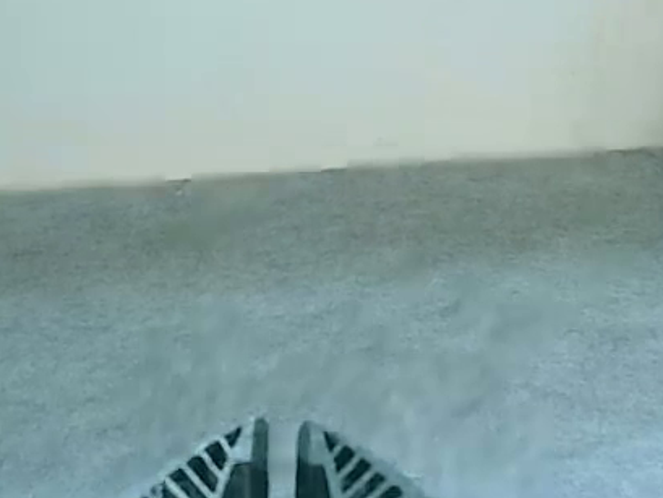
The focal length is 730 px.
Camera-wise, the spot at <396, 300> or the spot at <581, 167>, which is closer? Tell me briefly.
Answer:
The spot at <396, 300> is the nearer one.
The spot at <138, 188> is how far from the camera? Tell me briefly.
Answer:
Roughly 0.435 metres.
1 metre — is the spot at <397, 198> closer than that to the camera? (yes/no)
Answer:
yes
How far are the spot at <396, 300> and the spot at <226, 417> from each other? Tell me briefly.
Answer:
Estimated: 0.103 metres.
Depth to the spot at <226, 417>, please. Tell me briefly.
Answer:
Looks like 0.287 metres.
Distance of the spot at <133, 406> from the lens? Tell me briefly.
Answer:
Approximately 0.293 metres.
